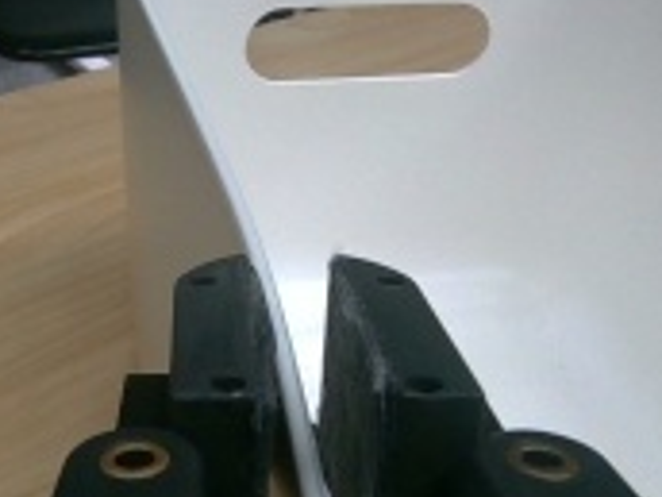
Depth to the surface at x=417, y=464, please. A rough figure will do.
around 8 cm
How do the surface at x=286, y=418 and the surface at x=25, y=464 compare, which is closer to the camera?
the surface at x=286, y=418
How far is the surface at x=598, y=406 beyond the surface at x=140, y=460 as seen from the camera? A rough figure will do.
around 22 cm
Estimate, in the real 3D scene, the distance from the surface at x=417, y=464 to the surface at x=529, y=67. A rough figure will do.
around 26 cm
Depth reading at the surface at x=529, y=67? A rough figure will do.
around 31 cm
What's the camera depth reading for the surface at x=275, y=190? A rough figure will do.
around 30 cm
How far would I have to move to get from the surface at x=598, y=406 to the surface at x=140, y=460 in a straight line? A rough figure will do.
around 25 cm
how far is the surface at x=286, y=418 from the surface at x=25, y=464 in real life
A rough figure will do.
around 19 cm
